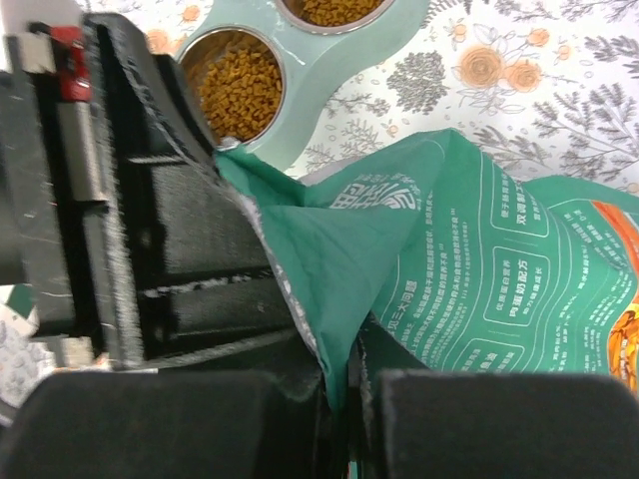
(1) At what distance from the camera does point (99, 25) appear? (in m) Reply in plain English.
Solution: In this image, the depth of point (99, 25) is roughly 0.112 meters.
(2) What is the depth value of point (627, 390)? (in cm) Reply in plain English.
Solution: The estimated depth of point (627, 390) from the camera is 3.1 centimeters.
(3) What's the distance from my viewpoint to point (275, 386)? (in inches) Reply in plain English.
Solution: In camera coordinates, point (275, 386) has a depth of 1.4 inches.
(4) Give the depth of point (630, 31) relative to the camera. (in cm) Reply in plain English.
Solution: The z-distance from the camera to point (630, 31) is 37.1 centimeters.
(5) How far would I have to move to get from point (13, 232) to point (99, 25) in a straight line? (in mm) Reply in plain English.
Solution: Taking depth into account, point (13, 232) and point (99, 25) are 64 millimeters apart.
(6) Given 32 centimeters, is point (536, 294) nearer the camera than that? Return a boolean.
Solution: True
